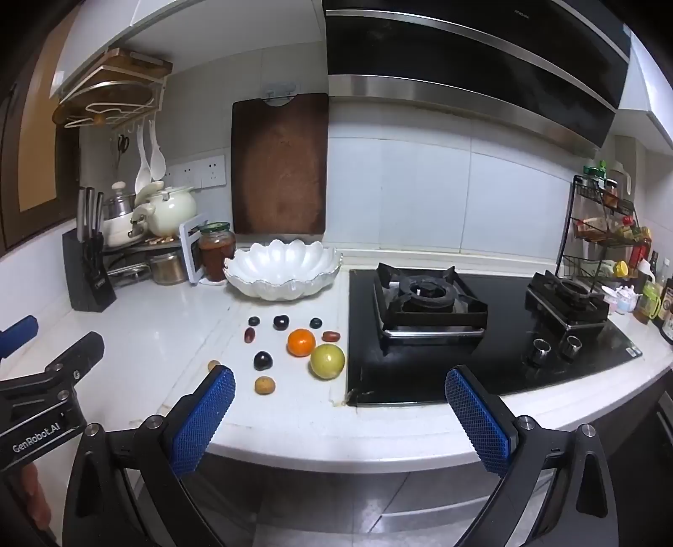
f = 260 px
Which is nearer in depth, the spot at pixel (289, 469) or the spot at pixel (307, 313)?
The spot at pixel (289, 469) is in front.
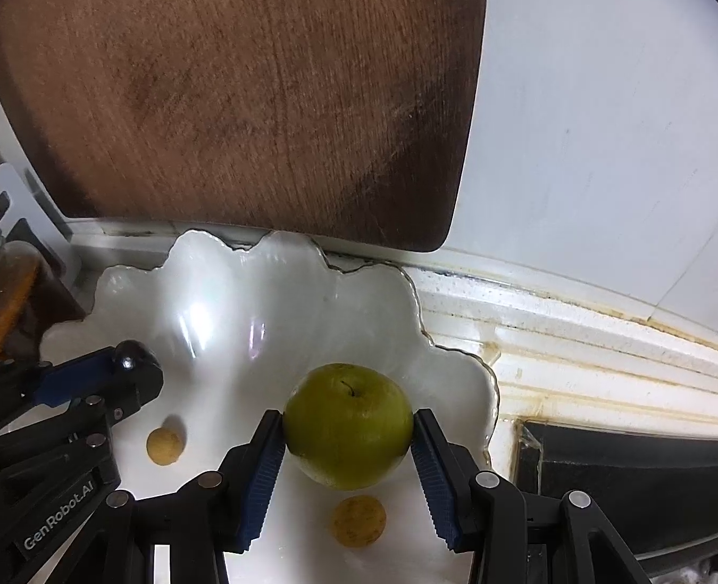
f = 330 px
Which is nearer in depth, the spot at pixel (452, 91) or the spot at pixel (407, 549)?
The spot at pixel (452, 91) is in front.
